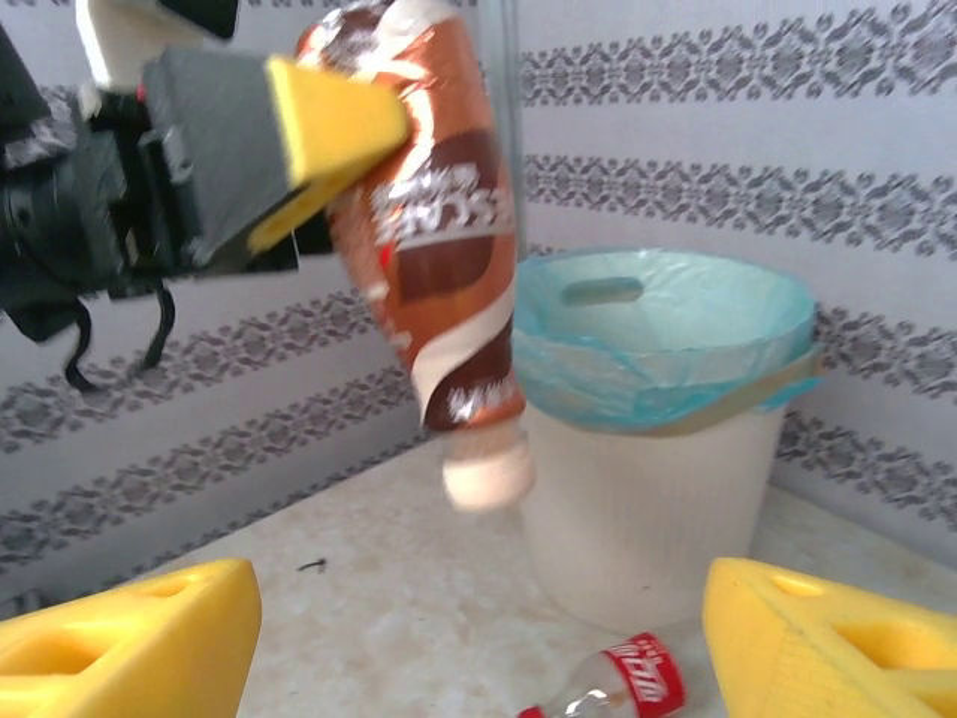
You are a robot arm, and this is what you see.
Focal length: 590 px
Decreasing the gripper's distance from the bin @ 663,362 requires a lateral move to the right.
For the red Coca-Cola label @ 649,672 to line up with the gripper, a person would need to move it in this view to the left.
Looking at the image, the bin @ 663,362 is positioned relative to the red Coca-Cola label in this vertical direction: up.
